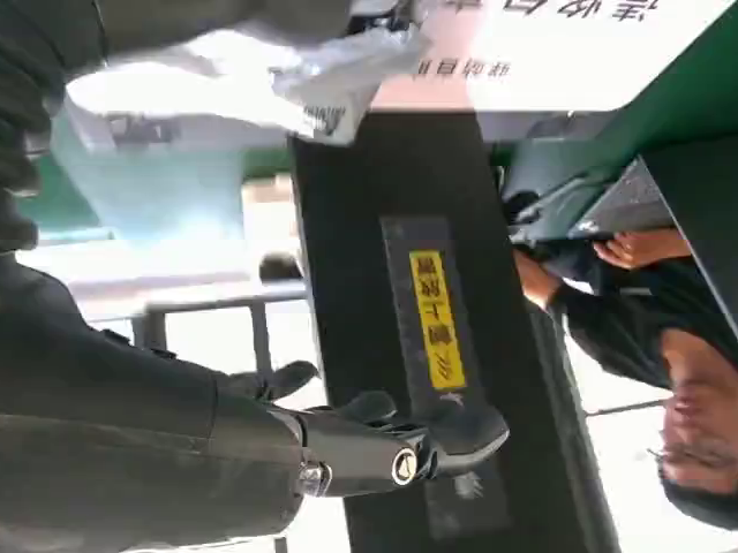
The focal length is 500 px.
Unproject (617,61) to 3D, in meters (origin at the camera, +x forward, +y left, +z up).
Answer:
(0.358, -0.180, 0.156)

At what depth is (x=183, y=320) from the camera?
2.584 m

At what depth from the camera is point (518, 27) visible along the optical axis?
308 millimetres

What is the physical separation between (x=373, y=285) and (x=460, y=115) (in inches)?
6.46

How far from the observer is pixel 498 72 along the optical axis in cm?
35.0

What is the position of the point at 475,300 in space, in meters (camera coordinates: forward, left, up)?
(0.342, -0.073, -0.016)

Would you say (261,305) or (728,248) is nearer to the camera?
(728,248)

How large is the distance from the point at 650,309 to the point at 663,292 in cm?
4.1

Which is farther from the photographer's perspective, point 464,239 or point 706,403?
point 706,403

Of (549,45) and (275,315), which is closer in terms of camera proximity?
(549,45)

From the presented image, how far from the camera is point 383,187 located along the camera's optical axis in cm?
35.8

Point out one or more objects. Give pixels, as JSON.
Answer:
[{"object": "crumpled parcel", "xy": [277, 63]}]

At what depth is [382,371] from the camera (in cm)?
31.2

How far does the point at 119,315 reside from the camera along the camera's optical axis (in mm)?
2520

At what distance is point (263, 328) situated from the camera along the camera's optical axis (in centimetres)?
264.0

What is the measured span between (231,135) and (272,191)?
134 millimetres

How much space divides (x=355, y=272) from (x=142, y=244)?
38.3cm

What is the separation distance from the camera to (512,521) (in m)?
0.298
